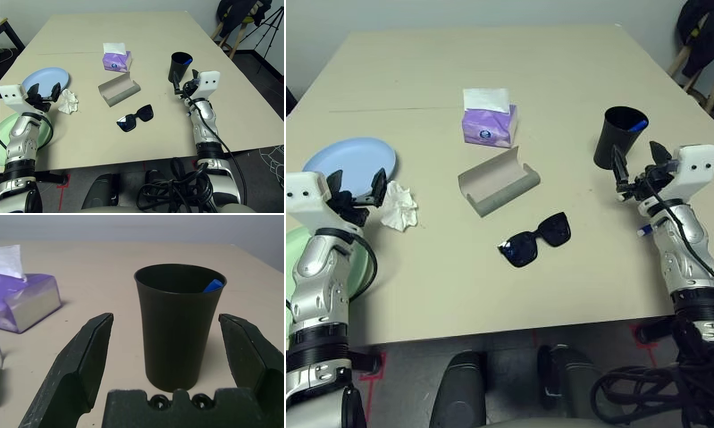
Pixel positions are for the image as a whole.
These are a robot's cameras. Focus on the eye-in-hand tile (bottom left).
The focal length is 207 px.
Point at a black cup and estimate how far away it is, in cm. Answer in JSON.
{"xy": [178, 323], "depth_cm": 17.1}
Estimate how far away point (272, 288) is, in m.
0.497
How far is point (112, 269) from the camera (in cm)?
60.6
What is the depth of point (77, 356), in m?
0.082
